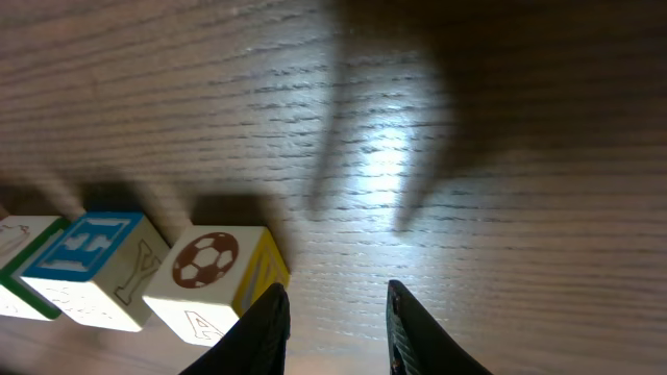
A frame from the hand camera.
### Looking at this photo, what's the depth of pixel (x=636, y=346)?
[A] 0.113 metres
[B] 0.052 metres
[A] 0.113 metres

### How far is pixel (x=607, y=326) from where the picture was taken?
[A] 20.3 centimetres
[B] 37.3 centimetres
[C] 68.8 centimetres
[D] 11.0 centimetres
[D] 11.0 centimetres

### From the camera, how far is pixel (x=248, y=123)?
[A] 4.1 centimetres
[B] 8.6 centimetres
[B] 8.6 centimetres

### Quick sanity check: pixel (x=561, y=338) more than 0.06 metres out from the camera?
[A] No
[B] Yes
[B] Yes

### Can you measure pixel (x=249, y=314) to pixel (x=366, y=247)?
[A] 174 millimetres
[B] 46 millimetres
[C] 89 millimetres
[B] 46 millimetres

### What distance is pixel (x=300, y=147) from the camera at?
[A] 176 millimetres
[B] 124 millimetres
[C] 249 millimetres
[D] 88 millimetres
[D] 88 millimetres

